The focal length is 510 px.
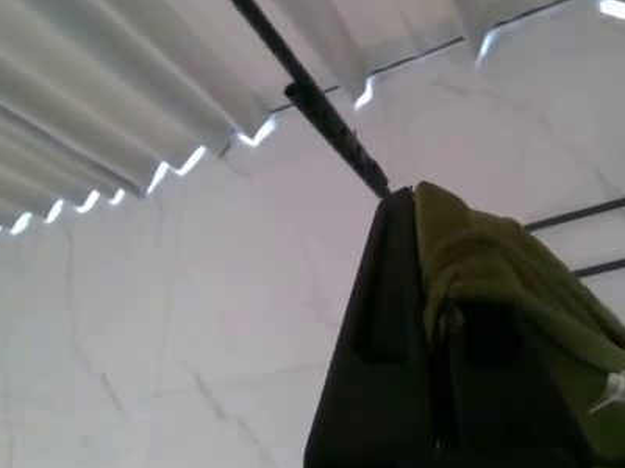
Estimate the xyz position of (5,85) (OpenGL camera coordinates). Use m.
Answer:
(-0.887, 0.438, -1.567)

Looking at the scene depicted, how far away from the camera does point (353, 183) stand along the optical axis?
150.7 cm

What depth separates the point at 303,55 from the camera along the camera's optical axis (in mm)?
1565

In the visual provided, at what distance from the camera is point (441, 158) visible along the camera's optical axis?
138.7cm

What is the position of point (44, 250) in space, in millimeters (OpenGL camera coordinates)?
(-1063, -63, -2166)

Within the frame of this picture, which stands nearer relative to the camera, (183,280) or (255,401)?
(255,401)

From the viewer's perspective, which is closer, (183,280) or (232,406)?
(232,406)

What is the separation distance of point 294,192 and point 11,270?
1.35 m

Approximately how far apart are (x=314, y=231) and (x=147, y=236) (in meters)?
0.70

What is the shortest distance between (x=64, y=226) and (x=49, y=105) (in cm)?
65.2

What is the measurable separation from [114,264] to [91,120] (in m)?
0.51

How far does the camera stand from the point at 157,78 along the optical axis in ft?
5.28

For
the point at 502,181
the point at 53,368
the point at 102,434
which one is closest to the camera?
the point at 502,181

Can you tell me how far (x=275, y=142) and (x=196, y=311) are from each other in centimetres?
61.0

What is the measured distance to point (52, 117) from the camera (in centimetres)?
168.7

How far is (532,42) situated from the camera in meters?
1.38

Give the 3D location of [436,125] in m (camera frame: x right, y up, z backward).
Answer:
(0.368, 0.318, -1.439)

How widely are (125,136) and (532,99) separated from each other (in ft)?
4.35

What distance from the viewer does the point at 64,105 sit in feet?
5.46

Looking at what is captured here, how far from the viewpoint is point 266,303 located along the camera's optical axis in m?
1.50

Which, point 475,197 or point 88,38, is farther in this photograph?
point 88,38

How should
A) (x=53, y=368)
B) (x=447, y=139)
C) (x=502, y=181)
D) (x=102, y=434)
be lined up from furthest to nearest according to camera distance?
(x=53, y=368)
(x=102, y=434)
(x=447, y=139)
(x=502, y=181)

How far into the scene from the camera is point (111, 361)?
5.647 feet
